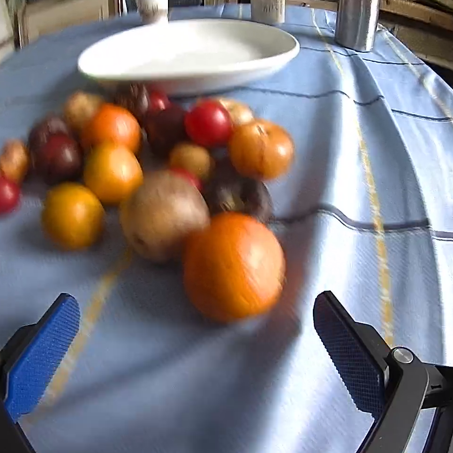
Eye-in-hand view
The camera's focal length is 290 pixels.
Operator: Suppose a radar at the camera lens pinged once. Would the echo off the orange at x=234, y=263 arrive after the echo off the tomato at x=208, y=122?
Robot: no
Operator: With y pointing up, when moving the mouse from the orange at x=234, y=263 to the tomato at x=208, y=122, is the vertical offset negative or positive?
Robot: positive
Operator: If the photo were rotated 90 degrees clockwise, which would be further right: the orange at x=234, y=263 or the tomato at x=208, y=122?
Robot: the tomato
